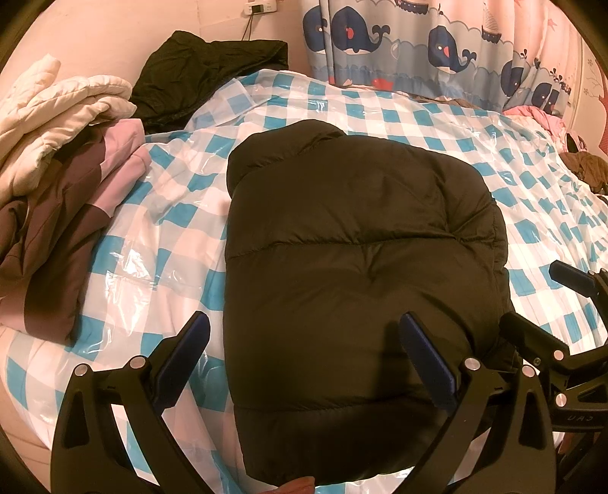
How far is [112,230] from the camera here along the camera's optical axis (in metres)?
0.248

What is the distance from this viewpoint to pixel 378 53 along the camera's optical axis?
67.7cm

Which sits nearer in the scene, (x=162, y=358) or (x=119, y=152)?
(x=162, y=358)

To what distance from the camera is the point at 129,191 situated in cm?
28.0

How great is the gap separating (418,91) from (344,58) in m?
0.354

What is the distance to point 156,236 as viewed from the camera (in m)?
0.291

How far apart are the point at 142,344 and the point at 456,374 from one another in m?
0.286

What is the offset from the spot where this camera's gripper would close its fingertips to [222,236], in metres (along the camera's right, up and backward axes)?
(-0.123, 0.052, -0.218)

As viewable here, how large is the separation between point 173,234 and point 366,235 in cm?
27.6

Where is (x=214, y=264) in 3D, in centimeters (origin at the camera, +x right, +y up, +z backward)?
(-12.3, -2.4, -31.2)

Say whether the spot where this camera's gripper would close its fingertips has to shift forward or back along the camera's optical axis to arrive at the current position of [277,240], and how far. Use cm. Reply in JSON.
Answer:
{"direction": "forward", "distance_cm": 4.5}

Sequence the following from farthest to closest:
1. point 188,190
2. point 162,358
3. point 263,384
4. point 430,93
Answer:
1. point 430,93
2. point 188,190
3. point 263,384
4. point 162,358

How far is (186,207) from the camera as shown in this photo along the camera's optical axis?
0.355m

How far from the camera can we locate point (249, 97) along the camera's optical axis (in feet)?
1.776

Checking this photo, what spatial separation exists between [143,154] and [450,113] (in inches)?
34.04

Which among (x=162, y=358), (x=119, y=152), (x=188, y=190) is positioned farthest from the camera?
(x=188, y=190)

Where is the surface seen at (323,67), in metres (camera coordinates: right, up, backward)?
(0.081, 0.702, -0.713)

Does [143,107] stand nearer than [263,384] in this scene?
No

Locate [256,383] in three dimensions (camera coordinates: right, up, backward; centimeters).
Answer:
(-2.9, -8.6, -12.8)

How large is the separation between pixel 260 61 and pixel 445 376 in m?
0.841

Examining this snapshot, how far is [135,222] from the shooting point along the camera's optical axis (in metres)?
0.274

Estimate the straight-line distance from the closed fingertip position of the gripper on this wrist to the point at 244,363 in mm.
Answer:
57

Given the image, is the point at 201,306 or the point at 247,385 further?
the point at 201,306

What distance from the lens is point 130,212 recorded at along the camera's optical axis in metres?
0.274

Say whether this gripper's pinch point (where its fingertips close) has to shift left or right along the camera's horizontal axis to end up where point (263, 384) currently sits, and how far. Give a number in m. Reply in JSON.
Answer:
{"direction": "left", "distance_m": 0.024}

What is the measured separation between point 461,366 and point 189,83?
0.755m

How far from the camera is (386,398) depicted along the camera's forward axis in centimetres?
10.7
